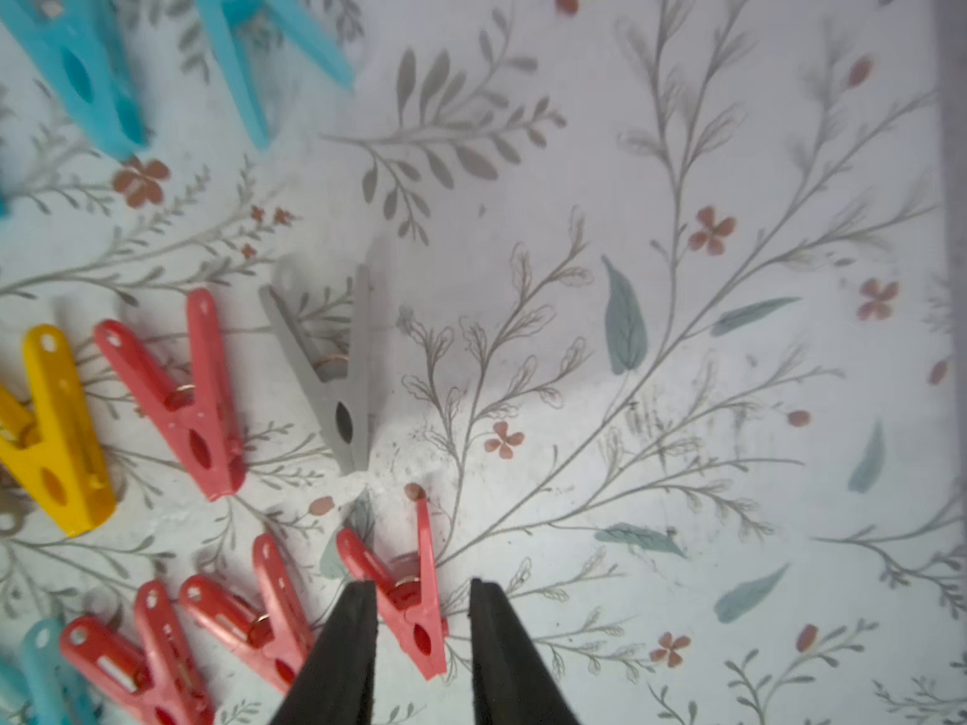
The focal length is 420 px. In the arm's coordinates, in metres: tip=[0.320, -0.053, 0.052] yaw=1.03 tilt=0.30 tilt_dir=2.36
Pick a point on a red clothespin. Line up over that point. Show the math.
Red clothespin: at (412, 613)
Where the gripper would land: (413, 510)
Error right in the picture ≈ -0.001 m
Error up in the picture ≈ -0.028 m
Picture right, in the arm's axes = (cos(yaw), sin(yaw)) = (cos(1.03), sin(1.03)) = (0.515, 0.857)
Picture up, in the arm's axes = (-sin(yaw), cos(yaw)) = (-0.857, 0.515)
Move = error right × picture right + error up × picture up = -0.001 × (0.515, 0.857) + (-0.028) × (-0.857, 0.515) = (0.023, -0.015) m
Target = tip + move = (0.320, -0.053) + (0.023, -0.015) = (0.343, -0.068) m
Distance to move = √(0.023² + (-0.015)²) = 0.027 m
Already lined up (within 0.02 m)? 0.027 ≥ 0.02, so no
